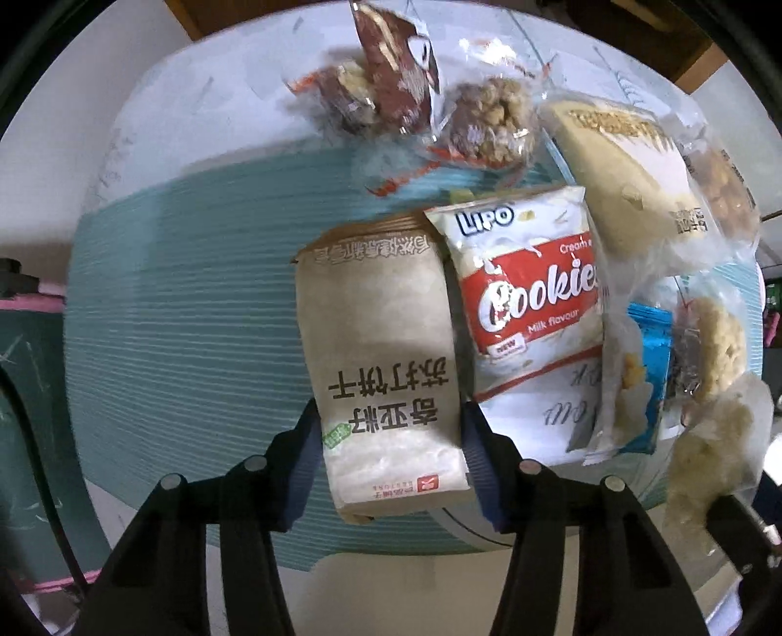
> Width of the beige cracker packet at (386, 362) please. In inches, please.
1.9 in
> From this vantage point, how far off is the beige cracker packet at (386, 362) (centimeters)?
9.6 cm
